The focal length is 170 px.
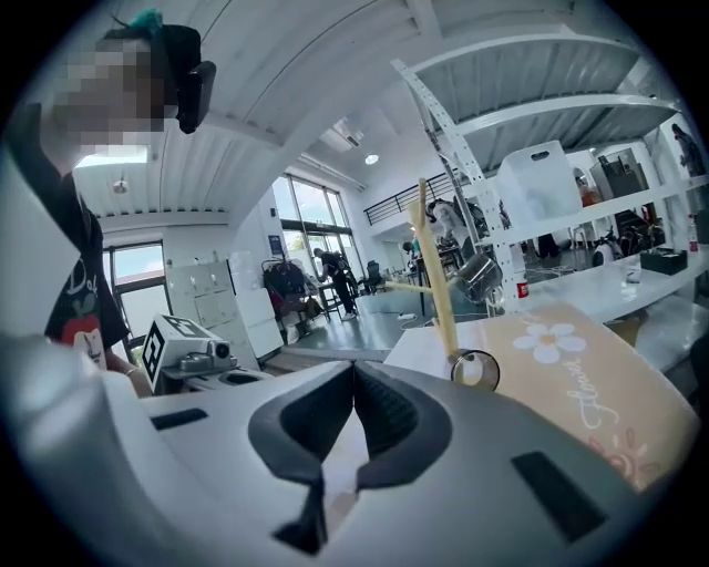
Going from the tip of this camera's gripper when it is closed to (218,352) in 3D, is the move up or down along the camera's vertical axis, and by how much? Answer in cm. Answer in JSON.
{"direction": "down", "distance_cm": 3.3}

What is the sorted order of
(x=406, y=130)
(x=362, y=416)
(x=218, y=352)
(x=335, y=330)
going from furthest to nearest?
(x=406, y=130) → (x=335, y=330) → (x=218, y=352) → (x=362, y=416)

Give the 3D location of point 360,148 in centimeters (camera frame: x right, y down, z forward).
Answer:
(24.1, -412.7, 446.5)

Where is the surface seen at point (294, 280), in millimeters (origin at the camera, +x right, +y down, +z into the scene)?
(-1031, 12, 2839)

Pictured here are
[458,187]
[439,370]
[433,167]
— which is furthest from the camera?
[433,167]

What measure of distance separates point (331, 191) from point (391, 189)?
2179 millimetres

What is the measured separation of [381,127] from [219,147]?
4.374 metres

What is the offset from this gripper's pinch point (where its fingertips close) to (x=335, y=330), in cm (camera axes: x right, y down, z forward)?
(-29.1, 79.1, 260.7)

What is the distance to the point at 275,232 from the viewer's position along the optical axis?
338.0 cm

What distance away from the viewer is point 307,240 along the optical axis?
430.2cm

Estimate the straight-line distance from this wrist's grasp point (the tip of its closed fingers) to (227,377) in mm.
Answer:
144

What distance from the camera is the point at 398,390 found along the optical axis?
0.208 ft

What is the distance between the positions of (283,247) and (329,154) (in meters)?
3.420

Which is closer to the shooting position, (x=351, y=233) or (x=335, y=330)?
(x=335, y=330)

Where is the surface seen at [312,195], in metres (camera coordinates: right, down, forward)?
(-1.247, -2.645, 4.824)

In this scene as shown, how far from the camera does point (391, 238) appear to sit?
602.3cm

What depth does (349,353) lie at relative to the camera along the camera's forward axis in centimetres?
178.6

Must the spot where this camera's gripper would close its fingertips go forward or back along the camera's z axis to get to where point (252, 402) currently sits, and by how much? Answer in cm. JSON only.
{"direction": "back", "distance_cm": 5.8}

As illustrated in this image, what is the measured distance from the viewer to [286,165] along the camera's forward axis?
1.744m

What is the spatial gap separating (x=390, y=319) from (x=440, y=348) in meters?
1.952

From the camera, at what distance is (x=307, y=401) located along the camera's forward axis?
60 millimetres

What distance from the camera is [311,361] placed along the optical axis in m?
1.963

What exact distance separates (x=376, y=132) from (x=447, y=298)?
18.596 feet

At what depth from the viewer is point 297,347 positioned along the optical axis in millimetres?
2361

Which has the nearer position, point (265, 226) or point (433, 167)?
point (265, 226)

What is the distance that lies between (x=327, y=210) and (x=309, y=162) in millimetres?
1609
